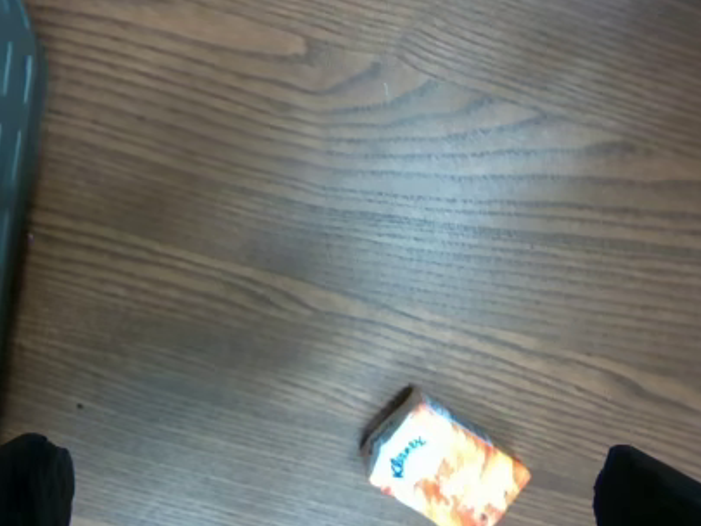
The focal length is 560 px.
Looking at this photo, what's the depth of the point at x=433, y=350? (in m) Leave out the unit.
0.315
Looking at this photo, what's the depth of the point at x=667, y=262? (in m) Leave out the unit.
0.322
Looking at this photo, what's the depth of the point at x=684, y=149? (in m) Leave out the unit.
0.317
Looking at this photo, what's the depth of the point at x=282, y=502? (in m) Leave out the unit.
0.316
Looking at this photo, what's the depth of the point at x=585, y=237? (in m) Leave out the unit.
0.316
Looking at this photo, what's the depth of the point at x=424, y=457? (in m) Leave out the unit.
0.293
